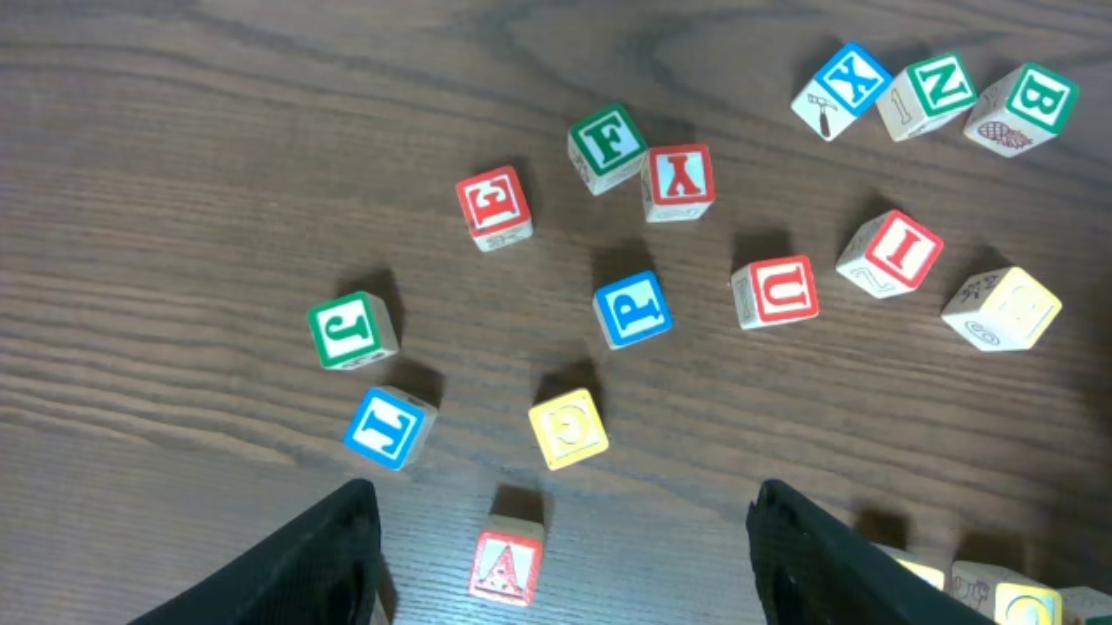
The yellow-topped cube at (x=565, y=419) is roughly 2.9 cm across.
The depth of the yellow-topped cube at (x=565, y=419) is 26.2 cm.
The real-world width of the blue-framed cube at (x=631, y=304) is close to 3.2 cm.
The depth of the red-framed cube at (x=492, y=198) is 27.4 cm.
